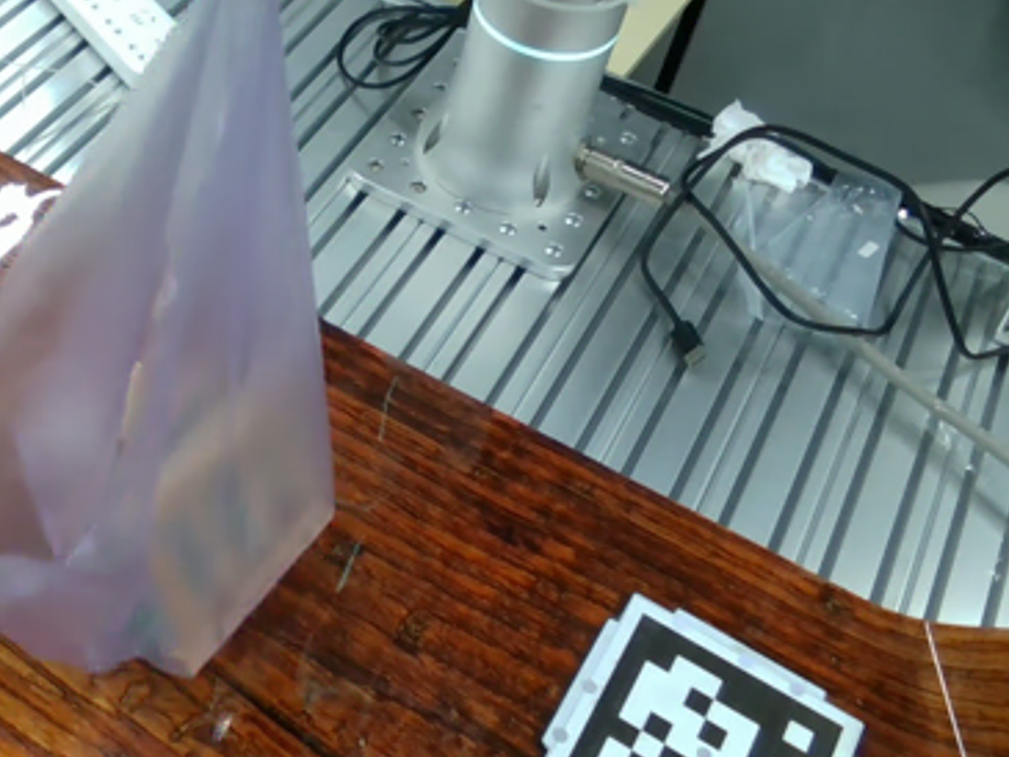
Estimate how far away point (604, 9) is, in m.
0.99
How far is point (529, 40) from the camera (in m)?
1.01
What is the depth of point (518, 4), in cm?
99.1
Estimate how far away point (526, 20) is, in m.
1.00
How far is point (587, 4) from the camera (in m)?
0.98
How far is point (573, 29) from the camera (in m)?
0.99
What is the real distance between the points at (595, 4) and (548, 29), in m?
0.04
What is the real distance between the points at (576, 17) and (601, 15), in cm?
2.1
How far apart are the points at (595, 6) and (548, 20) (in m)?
0.04
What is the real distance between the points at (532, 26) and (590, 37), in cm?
4.9
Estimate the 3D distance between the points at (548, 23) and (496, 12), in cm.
4.7
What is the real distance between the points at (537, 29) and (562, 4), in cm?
3.0
